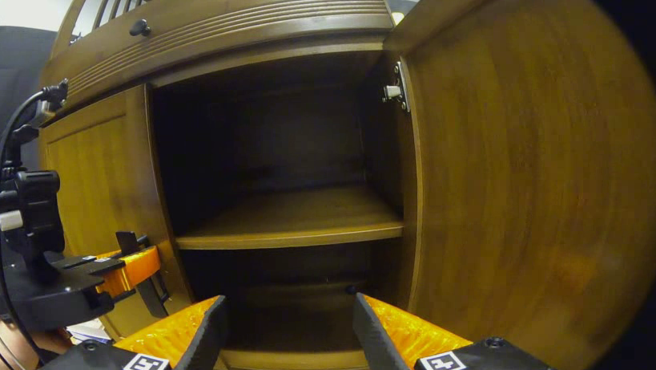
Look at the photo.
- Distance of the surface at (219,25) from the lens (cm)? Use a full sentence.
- In this image, the depth of the surface at (219,25) is roughly 20.6 centimeters.
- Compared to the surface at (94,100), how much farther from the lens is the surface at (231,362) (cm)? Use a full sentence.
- How much farther the surface at (231,362) is than the surface at (94,100) from the camera: 8.0 centimeters.
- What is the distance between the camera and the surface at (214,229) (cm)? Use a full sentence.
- Seen from the camera, the surface at (214,229) lies at a depth of 28.9 centimeters.
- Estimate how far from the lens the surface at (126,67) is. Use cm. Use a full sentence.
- The surface at (126,67) lies at roughly 20.7 centimeters from the camera.
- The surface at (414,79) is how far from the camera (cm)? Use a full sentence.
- The surface at (414,79) is at a depth of 20.8 centimeters.
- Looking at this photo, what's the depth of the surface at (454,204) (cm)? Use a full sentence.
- The camera depth at the surface at (454,204) is 18.2 centimeters.
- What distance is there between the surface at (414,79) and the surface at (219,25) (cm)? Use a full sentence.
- The 3D distance between the surface at (414,79) and the surface at (219,25) comes to 20.9 centimeters.
